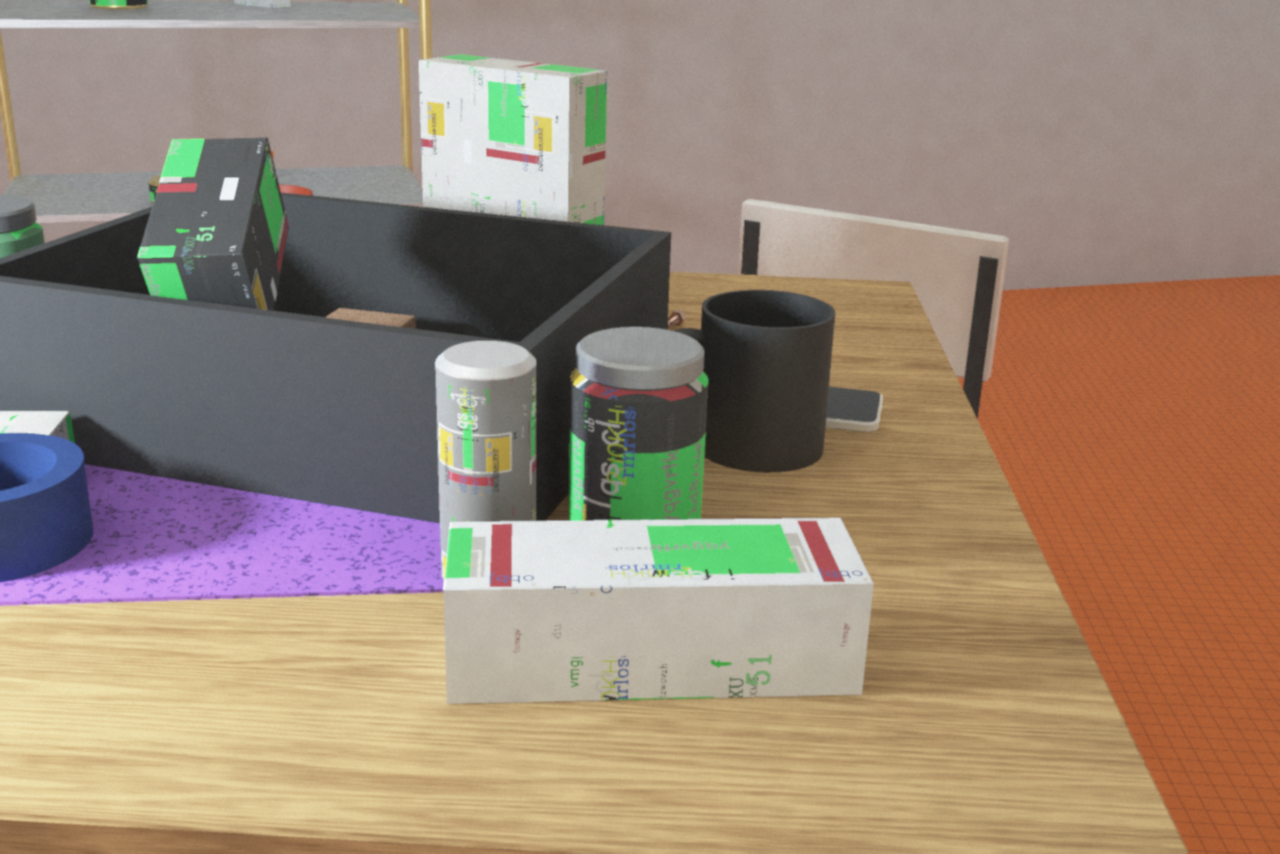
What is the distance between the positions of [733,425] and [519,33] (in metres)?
3.342

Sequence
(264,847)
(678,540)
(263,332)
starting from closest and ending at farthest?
(264,847) → (678,540) → (263,332)

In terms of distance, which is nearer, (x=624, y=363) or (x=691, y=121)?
(x=624, y=363)

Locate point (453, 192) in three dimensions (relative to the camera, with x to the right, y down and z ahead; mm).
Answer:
(-177, -223, 1288)

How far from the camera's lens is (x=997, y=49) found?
4.459m

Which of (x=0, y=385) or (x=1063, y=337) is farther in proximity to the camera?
(x=1063, y=337)

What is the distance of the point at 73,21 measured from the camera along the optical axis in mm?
1893

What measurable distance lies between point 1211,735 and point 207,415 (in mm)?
1976

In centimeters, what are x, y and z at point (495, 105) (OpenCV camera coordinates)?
(-13.1, -29.2, 123.2)

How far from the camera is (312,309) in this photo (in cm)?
114.3

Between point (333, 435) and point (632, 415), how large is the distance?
196 mm

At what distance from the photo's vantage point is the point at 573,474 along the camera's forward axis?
31.73 inches

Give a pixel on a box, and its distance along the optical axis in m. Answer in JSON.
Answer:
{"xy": [513, 138], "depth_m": 1.233}

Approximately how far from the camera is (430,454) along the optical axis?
816 mm

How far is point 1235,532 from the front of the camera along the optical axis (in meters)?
3.033

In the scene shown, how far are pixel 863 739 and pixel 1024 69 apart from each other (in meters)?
4.263

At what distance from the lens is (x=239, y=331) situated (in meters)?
0.824

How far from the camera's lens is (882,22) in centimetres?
431.6
